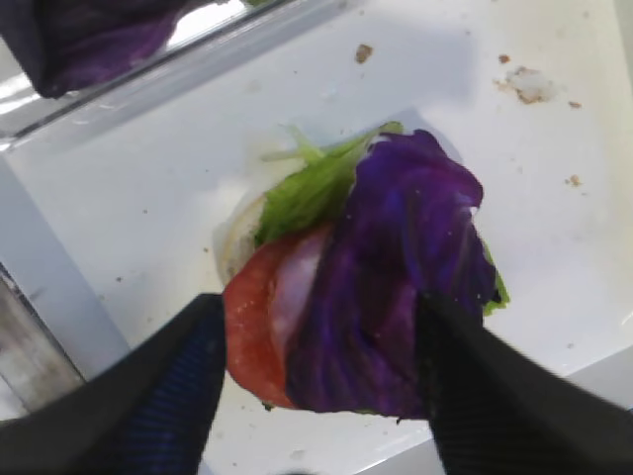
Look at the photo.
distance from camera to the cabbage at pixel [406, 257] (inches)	5.7
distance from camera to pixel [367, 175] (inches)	6.0
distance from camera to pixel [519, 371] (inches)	3.1
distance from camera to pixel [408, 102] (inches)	7.4
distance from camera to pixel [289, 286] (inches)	6.1
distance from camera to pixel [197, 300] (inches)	4.4
